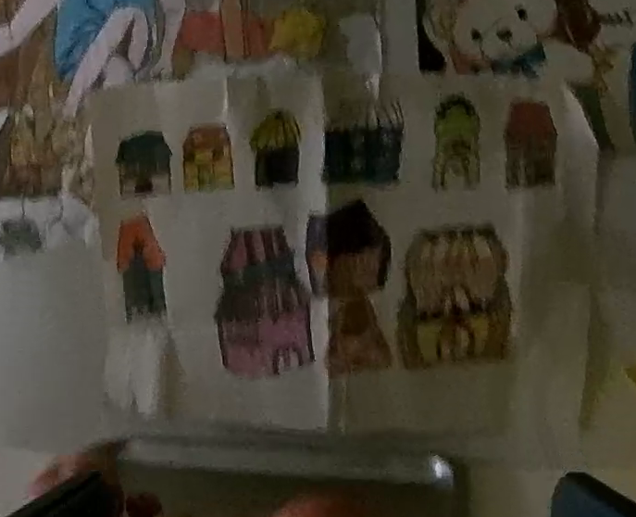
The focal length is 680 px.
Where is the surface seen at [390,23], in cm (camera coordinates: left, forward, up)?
(-5.0, 46.7, 16.7)

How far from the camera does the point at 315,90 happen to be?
18.81 inches

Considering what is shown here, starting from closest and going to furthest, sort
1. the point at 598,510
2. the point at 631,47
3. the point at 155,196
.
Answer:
1. the point at 598,510
2. the point at 631,47
3. the point at 155,196

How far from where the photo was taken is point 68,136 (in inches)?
20.79

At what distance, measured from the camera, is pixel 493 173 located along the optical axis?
46.9 cm

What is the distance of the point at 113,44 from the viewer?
19.98 inches

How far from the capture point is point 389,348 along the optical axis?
49.2 cm

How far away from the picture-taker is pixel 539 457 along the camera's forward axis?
491 mm

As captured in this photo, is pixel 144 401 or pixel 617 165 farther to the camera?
pixel 144 401

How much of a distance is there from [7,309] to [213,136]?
0.813 ft

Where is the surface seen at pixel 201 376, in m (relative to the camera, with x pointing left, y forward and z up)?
(0.091, 0.527, -0.092)

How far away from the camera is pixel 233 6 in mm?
485

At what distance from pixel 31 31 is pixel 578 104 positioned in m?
0.430

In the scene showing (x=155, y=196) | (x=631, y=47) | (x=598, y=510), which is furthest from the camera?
(x=155, y=196)

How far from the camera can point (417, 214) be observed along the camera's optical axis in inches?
19.00

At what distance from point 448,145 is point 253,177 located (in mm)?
142

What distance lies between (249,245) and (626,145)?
28.4cm

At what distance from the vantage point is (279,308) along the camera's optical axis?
509 mm

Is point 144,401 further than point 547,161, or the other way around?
point 144,401

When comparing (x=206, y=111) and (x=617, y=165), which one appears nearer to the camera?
(x=617, y=165)

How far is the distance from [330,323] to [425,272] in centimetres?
7.7

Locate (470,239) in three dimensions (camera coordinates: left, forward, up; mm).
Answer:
(-108, 478, 14)

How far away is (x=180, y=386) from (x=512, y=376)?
0.256 metres
